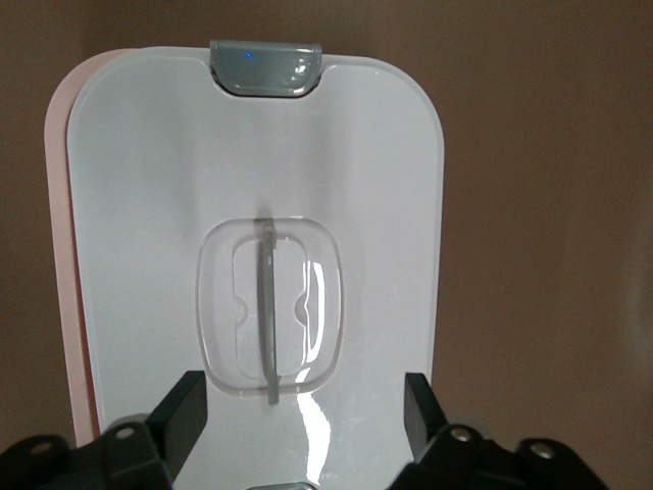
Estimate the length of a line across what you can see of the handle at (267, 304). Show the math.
True size ≈ 12.8 cm
Edge pixels: (265, 220), (270, 403)
Size in pixels = √((270 - 265)² + (403 - 220)²) = 183 px
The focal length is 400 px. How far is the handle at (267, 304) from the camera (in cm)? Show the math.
Distance = focal length × true size / size in pixels = 400 × 12.8 / 183 = 28.0 cm
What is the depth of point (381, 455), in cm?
29.6
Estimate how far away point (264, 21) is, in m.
0.368
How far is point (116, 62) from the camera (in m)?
0.220
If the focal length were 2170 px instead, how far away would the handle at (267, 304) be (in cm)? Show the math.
Distance = focal length × true size / size in pixels = 2170 × 12.8 / 183 = 151.8 cm
